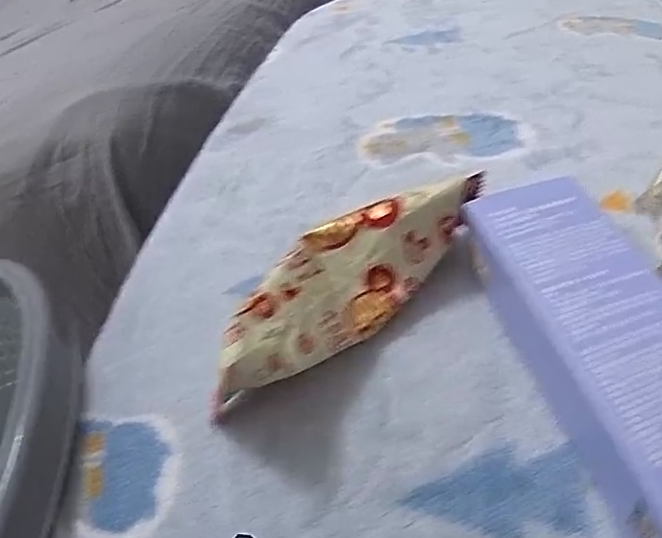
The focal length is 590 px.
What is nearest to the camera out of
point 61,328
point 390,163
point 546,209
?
point 546,209

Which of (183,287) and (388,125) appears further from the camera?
(388,125)

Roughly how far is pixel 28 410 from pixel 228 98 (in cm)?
27.7

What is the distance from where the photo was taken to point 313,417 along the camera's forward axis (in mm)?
193

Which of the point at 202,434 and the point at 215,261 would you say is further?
the point at 215,261

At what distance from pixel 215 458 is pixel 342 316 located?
6.5 cm

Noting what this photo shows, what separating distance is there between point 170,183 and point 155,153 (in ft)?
0.081

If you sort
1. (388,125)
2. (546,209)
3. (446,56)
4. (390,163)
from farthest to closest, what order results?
(446,56), (388,125), (390,163), (546,209)

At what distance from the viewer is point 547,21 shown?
40.1 centimetres

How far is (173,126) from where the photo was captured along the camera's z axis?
399 mm

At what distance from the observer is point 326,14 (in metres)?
0.491

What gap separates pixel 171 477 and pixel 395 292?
0.337ft

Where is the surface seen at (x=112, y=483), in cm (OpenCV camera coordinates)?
(-8.3, 7.2, 19.5)

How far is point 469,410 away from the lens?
0.180m

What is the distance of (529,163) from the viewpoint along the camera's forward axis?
26.9 centimetres

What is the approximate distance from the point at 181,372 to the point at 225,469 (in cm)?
5.1

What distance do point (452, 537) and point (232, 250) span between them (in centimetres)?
16.6

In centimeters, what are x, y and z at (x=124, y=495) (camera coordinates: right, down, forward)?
(-7.7, 7.4, 19.0)

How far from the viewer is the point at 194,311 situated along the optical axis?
247 millimetres

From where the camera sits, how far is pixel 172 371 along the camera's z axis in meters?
0.226

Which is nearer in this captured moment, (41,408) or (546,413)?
(546,413)

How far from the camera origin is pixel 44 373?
0.216 meters

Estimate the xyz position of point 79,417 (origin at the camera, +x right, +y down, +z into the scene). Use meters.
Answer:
(-0.106, 0.054, 0.222)
